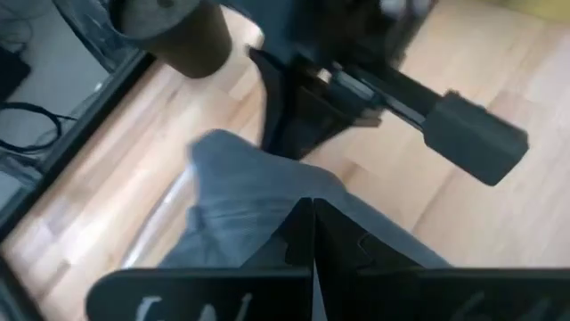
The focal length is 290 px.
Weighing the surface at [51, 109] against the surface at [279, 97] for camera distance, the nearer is the surface at [279, 97].
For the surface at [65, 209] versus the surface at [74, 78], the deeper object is the surface at [74, 78].
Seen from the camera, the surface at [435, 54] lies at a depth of 0.31 meters.
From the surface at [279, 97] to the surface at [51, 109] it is 1.96 meters.
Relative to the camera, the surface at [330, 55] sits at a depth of 0.13 meters.
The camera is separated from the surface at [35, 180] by 0.35 meters.
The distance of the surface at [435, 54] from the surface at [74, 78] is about 1.93 meters.
